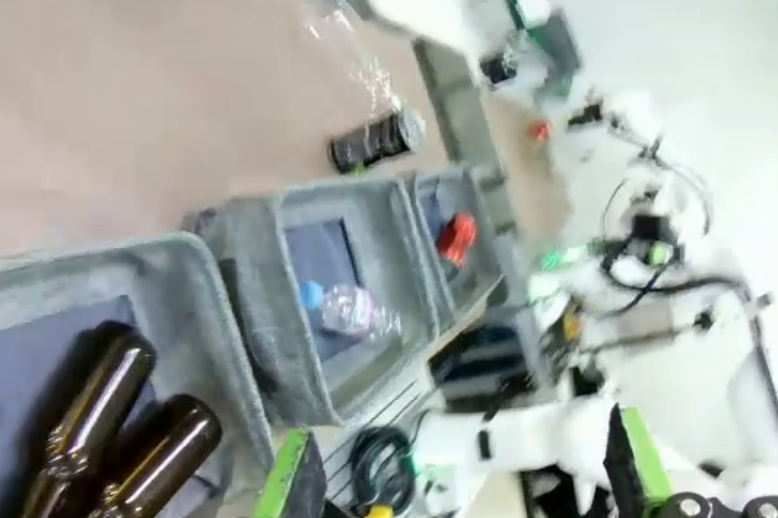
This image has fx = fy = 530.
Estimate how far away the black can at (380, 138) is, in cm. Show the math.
Real span ≈ 13.3 cm
Edge pixels: (330, 157), (424, 123)
Span in the image = √((424 − 330)² + (157 − 123)²) = 100 px
Depth = focal length × real span / span in the image = 530 × 13.3 / 100 = 70.5 cm
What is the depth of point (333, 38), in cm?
77.8
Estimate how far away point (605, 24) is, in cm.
266.0
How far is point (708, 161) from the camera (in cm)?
256.5
